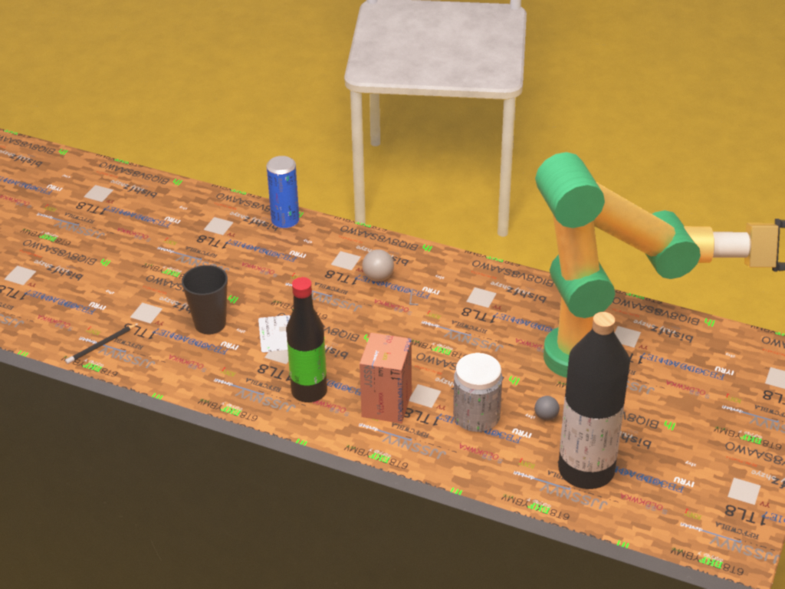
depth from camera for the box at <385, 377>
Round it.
2.2 m.
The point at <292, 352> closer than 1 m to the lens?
Nope.
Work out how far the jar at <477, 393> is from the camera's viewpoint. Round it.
2.2 m.
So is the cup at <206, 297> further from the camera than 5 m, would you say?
Nope.
